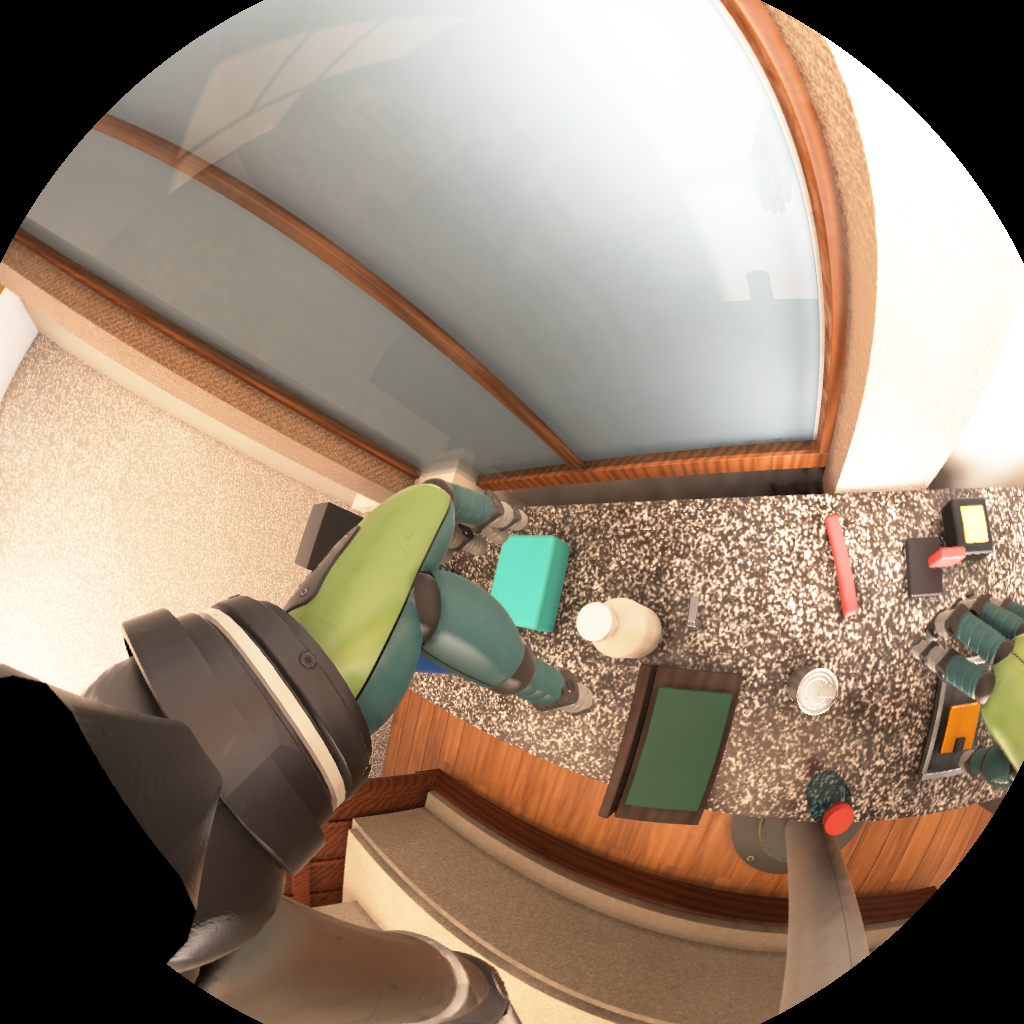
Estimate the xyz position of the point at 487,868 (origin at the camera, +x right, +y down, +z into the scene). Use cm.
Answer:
(-9.6, 139.6, 81.9)

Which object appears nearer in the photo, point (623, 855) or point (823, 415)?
point (823, 415)

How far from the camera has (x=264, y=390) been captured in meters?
0.648

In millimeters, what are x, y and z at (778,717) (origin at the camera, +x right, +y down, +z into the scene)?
(387, 298, 327)

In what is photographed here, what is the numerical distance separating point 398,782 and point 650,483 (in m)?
1.607

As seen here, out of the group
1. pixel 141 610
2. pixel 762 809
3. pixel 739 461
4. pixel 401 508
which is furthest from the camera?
pixel 141 610

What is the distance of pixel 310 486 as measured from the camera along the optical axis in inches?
64.96

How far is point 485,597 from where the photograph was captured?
0.105 metres

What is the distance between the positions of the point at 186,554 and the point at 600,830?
222.7 cm

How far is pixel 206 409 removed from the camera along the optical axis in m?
0.638

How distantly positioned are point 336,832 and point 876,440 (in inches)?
79.64

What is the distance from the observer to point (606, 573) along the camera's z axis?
2.007ft

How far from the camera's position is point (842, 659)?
0.969ft

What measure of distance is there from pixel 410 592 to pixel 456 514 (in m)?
0.066

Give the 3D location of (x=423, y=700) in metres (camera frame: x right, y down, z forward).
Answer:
(-0.540, 1.151, 1.832)

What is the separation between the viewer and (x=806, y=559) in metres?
0.389

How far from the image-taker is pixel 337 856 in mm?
836

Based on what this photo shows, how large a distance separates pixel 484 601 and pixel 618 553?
55.1 cm

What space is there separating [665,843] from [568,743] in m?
1.019

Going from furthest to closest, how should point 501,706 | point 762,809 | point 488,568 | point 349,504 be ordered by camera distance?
point 349,504 → point 488,568 → point 501,706 → point 762,809

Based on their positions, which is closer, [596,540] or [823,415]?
[823,415]

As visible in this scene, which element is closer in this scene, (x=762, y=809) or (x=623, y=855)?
(x=762, y=809)

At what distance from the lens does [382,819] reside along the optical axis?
0.991 m
